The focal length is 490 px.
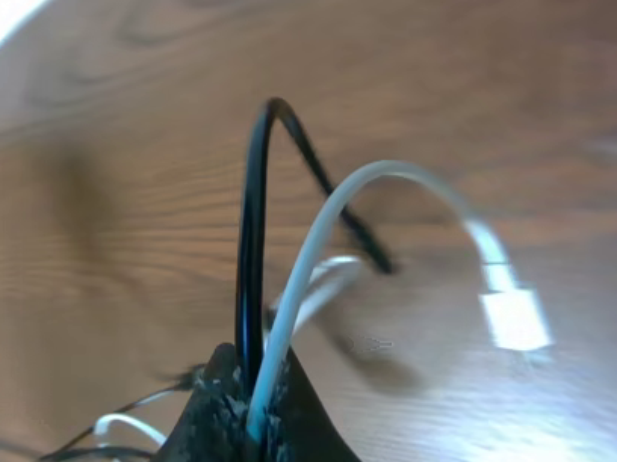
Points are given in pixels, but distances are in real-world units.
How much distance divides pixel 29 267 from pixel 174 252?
0.286 meters

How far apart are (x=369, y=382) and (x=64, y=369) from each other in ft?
1.317

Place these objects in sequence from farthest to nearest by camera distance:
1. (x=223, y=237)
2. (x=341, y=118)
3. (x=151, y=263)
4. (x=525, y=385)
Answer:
(x=151, y=263) > (x=223, y=237) > (x=341, y=118) > (x=525, y=385)

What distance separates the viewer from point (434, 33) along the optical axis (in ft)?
0.979

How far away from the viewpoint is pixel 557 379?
0.910 ft

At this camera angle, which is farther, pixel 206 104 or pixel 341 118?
pixel 206 104

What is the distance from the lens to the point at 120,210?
0.478m

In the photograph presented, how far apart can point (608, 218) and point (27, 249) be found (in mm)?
607

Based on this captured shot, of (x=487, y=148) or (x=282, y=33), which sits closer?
(x=487, y=148)

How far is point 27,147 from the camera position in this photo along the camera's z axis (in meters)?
0.579

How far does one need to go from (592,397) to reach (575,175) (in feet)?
0.368

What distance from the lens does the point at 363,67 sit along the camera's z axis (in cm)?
32.4

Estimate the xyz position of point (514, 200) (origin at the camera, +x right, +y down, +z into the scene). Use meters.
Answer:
(0.110, -0.017, 0.282)

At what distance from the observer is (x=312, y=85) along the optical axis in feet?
1.135

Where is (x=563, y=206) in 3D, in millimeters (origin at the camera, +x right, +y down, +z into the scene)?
(129, -13, 270)

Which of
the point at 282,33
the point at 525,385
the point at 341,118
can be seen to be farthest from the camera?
the point at 282,33

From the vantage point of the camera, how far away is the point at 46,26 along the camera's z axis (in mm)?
538

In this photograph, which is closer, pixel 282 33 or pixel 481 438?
pixel 481 438

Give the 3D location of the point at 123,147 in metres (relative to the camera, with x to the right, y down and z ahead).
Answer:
(-0.185, -0.084, 0.469)

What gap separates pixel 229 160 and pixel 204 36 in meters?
0.110

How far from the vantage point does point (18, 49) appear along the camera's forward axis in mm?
579

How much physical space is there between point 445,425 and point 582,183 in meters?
0.158

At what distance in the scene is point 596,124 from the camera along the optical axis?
26.0 centimetres
